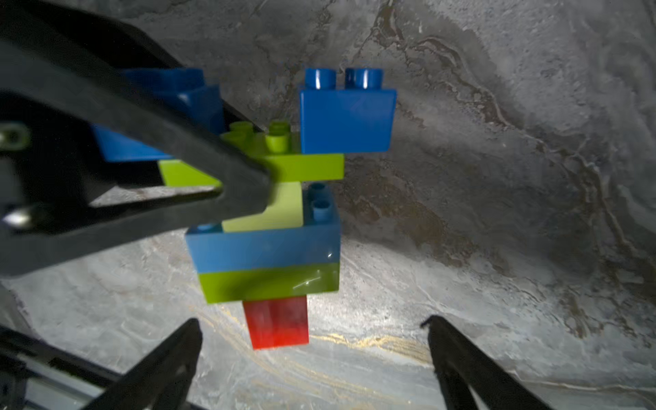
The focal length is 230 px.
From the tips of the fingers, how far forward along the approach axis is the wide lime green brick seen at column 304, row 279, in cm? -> 1.9
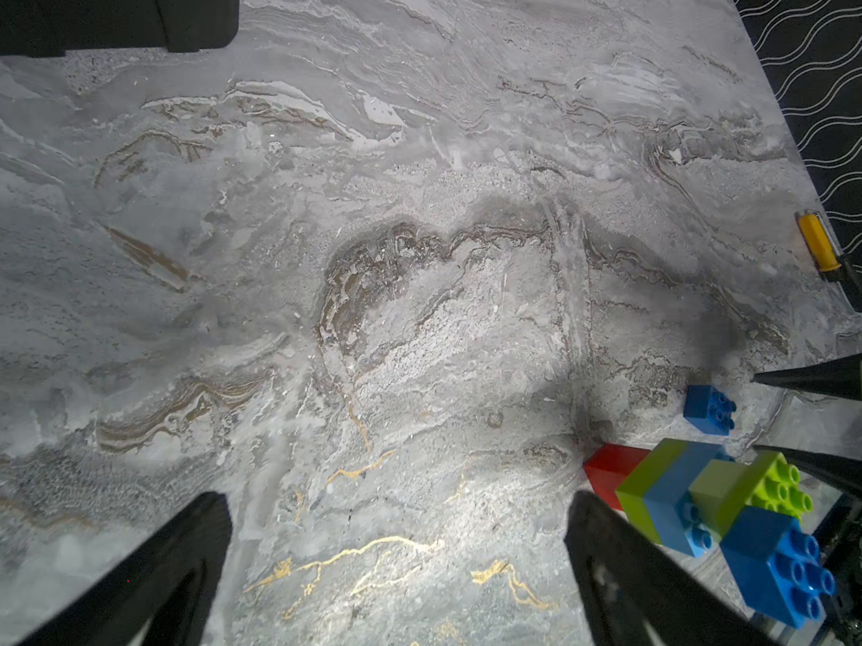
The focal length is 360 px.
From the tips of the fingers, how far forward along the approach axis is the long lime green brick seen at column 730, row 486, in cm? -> 7.8
